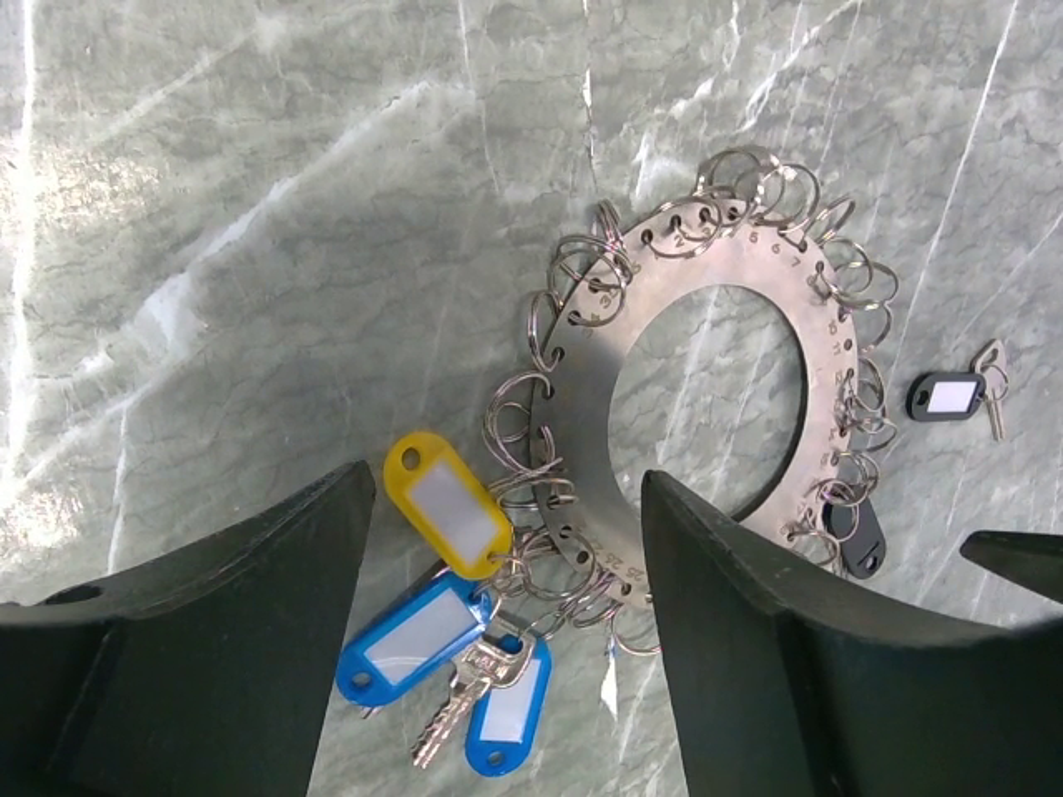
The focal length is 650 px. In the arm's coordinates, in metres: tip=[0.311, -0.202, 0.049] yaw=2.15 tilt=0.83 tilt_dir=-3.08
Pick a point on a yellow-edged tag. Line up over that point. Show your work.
Yellow-edged tag: at (429, 482)
Going straight down, the gripper lands at: (451, 448)
Gap right in the image ≈ -0.006 m
Gap up in the image ≈ -0.009 m
Image right, in the arm's axes = (cos(yaw), sin(yaw)) = (cos(2.15), sin(2.15)) = (-0.547, 0.837)
Image up, in the arm's axes = (-sin(yaw), cos(yaw)) = (-0.837, -0.547)
Move = gap right · image right + gap up · image up = -0.006 · (-0.547, 0.837) + (-0.009) · (-0.837, -0.547) = (0.011, 0.000) m
Target = tip + move = (0.311, -0.202) + (0.011, 0.000) = (0.322, -0.202) m
Length of the move = √(0.011² + 0.000²) = 0.011 m
Lined up before the move (within 0.02 m)? 0.011 < 0.02, so yes
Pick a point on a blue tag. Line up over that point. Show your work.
Blue tag: at (444, 618)
Going straight down, the gripper lands at: (451, 448)
Gap right in the image ≈ -0.002 m
Gap up in the image ≈ -0.051 m
Image right, in the arm's axes = (cos(yaw), sin(yaw)) = (cos(2.15), sin(2.15)) = (-0.547, 0.837)
Image up, in the arm's axes = (-sin(yaw), cos(yaw)) = (-0.837, -0.547)
Move = gap right · image right + gap up · image up = -0.002 · (-0.547, 0.837) + (-0.051) · (-0.837, -0.547) = (0.044, 0.026) m
Target = tip + move = (0.311, -0.202) + (0.044, 0.026) = (0.355, -0.176) m
Length of the move = √(0.044² + 0.026²) = 0.051 m
Lined up before the move (within 0.02 m)? 0.051 ≥ 0.02, so no
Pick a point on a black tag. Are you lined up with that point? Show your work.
Black tag: at (866, 548)
Going straight down, the gripper lands at: (451, 448)
Gap right in the image ≈ 0.189 m
Gap up in the image ≈ -0.067 m
Image right, in the arm's axes = (cos(yaw), sin(yaw)) = (cos(2.15), sin(2.15)) = (-0.547, 0.837)
Image up, in the arm's axes = (-sin(yaw), cos(yaw)) = (-0.837, -0.547)
Move = gap right · image right + gap up · image up = 0.189 · (-0.547, 0.837) + (-0.067) · (-0.837, -0.547) = (-0.047, 0.195) m
Target = tip + move = (0.311, -0.202) + (-0.047, 0.195) = (0.264, -0.007) m
Length of the move = √((-0.047)² + 0.195²) = 0.201 m
Lined up (within 0.02 m)? 0.201 ≥ 0.02, so no
